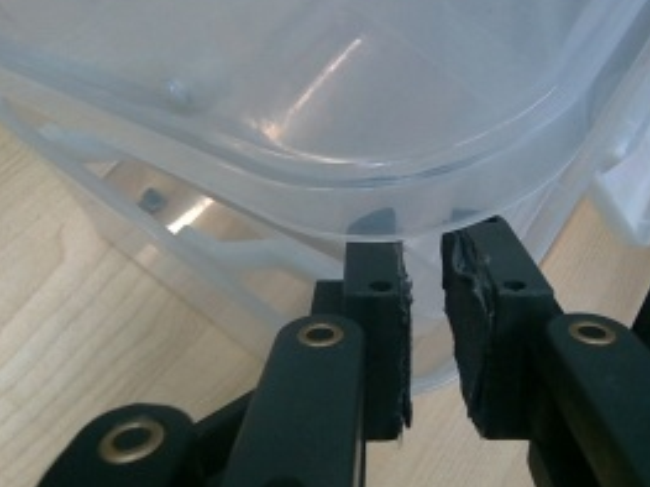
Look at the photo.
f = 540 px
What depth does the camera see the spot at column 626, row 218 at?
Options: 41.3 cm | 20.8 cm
20.8 cm

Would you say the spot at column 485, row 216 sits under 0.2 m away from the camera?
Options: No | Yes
Yes

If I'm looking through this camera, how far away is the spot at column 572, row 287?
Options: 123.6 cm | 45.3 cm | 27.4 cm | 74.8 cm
27.4 cm

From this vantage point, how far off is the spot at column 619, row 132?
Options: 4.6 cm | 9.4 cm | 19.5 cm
19.5 cm

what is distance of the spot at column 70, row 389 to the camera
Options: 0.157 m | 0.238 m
0.238 m

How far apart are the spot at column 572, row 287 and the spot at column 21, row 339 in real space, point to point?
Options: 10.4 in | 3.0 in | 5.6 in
10.4 in

